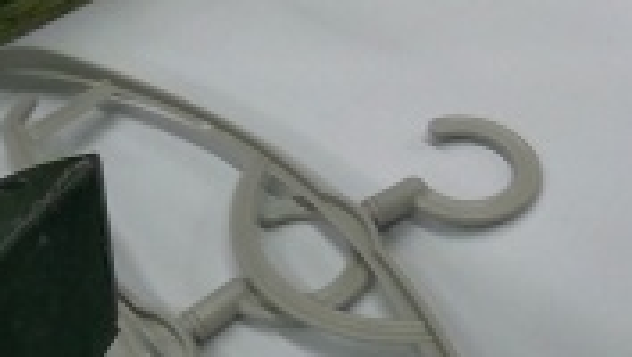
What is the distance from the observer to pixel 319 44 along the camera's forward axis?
1.363 ft

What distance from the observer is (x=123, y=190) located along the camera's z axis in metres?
0.358

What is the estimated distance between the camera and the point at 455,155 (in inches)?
13.35

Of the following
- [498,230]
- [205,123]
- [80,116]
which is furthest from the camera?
[80,116]

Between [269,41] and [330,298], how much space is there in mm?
181

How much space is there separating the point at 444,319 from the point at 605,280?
6.2cm

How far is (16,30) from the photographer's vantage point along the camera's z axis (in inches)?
18.05

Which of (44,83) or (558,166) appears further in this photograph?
(44,83)

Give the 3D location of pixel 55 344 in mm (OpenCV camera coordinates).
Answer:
(-26, 17, 83)

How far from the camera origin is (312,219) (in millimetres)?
326

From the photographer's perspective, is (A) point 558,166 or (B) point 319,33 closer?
(A) point 558,166

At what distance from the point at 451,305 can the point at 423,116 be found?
107mm

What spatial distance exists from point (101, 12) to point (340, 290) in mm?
266

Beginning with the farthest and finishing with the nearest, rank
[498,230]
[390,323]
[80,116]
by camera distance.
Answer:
[80,116] > [498,230] > [390,323]

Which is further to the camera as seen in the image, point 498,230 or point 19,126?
point 19,126

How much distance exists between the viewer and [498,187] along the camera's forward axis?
32.2 cm

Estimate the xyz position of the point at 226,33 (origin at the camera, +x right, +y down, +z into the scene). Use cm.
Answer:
(-4.9, -8.1, 43.6)

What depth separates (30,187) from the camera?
0.086 metres

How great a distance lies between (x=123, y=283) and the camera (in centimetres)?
31.8

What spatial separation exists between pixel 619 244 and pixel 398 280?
87mm

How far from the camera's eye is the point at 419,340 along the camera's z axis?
0.267m

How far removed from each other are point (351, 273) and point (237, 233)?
50mm

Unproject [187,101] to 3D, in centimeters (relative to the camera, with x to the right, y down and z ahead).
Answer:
(-6.0, -3.7, 37.7)
